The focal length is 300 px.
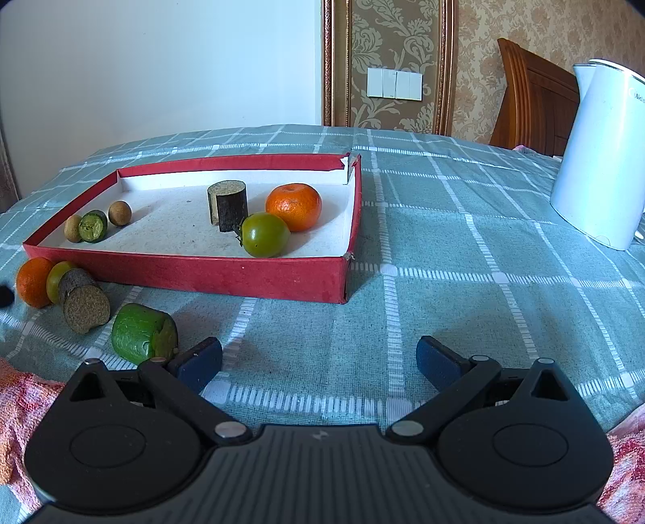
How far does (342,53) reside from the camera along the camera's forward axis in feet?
2.157

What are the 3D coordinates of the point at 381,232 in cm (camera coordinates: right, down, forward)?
(5.2, -3.0, 24.8)

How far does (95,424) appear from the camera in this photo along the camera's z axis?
46mm

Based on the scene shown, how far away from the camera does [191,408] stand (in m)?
0.062

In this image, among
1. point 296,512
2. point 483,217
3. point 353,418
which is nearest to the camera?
point 296,512

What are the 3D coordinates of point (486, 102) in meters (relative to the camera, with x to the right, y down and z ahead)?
(0.591, -0.589, 0.833)

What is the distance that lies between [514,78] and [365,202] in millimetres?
917

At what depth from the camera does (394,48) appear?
0.665 m

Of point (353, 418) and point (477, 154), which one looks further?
point (477, 154)

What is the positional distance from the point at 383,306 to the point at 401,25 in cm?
86.0

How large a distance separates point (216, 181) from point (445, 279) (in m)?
0.267

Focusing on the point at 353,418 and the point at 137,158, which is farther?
the point at 137,158

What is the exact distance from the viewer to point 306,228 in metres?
0.240

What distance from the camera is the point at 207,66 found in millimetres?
688

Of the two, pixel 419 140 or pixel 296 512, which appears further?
pixel 419 140

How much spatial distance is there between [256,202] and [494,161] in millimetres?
428

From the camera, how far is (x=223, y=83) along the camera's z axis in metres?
0.731

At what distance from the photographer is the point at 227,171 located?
321mm

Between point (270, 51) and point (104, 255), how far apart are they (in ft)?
2.663

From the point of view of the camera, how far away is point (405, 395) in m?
0.132

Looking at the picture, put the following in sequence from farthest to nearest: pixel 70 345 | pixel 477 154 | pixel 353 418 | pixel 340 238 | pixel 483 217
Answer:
pixel 477 154, pixel 483 217, pixel 340 238, pixel 70 345, pixel 353 418

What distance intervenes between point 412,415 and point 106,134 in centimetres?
109.0

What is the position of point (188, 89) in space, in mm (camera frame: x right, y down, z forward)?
(-391, -533, 717)
